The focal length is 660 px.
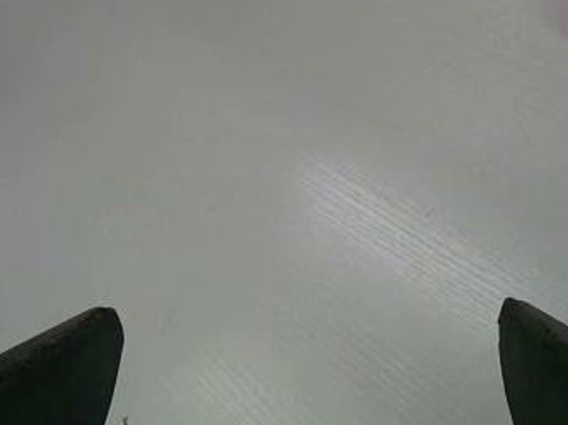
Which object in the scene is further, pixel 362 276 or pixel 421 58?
pixel 421 58

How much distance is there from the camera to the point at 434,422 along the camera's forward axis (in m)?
0.328

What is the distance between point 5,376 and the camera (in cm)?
10.3

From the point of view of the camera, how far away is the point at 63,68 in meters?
0.547

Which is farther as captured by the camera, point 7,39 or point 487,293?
point 7,39

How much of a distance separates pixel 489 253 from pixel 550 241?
3.2cm

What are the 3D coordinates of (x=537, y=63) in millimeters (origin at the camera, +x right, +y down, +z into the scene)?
(143, -84, 364)

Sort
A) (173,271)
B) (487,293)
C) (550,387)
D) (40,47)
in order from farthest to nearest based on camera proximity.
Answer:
(40,47) → (173,271) → (487,293) → (550,387)

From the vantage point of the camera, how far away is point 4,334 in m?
0.485

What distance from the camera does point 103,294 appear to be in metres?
0.454

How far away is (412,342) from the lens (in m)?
0.346

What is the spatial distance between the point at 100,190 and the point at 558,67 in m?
0.319

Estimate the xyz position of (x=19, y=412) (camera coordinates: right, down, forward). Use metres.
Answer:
(-0.041, 0.031, 0.103)

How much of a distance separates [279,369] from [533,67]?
0.738 ft

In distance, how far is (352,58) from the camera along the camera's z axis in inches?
16.61

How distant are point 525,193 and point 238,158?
0.612 ft

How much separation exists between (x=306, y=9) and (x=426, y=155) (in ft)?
0.477

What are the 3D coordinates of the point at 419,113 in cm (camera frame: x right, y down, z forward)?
(8.1, -5.9, 38.8)

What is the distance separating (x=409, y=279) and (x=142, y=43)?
0.945ft

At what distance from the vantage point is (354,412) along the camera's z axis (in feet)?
1.144

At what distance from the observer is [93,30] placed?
54.5 cm

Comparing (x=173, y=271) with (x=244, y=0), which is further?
(x=244, y=0)

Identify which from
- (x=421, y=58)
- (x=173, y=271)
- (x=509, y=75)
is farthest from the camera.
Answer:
(x=173, y=271)
